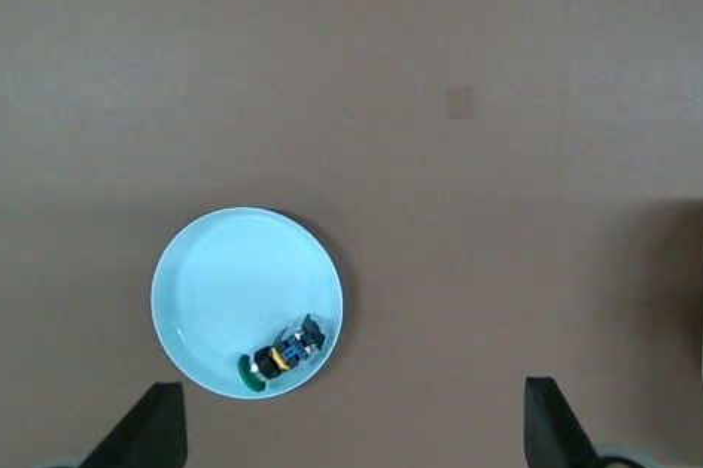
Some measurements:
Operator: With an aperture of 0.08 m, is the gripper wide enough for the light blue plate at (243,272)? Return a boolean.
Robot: False
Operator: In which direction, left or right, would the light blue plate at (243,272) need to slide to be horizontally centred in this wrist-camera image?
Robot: right
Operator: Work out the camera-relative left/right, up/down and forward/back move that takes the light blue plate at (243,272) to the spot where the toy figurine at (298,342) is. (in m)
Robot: 0.059 to the right, 0.058 down, 0.033 back
